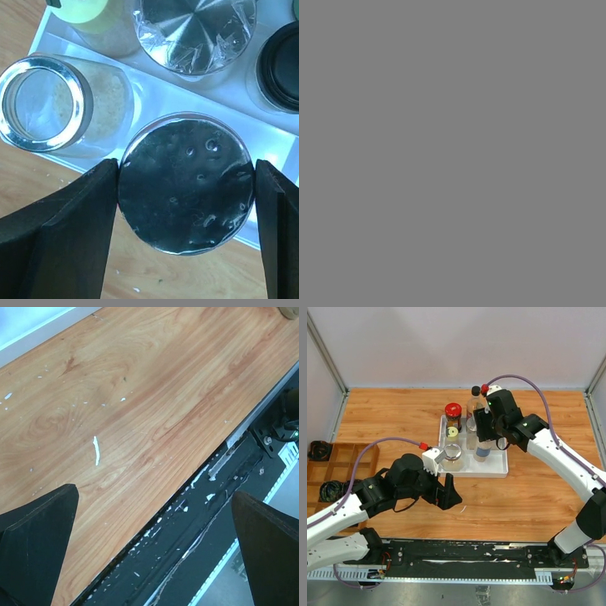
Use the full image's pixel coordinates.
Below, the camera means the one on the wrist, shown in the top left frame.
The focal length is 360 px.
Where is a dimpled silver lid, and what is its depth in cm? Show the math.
Location: (186, 199)
Opposite edges: (186, 112), (186, 254)
Span in the image = 254 - 112 = 142 px
Real span ≈ 5.6 cm
Distance = focal length × real span / span in the image = 360 × 5.6 / 142 = 14.2 cm
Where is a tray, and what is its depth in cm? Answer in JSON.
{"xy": [271, 141], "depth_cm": 35.1}
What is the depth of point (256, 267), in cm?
35.6
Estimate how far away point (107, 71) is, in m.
0.288
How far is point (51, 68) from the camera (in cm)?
25.1
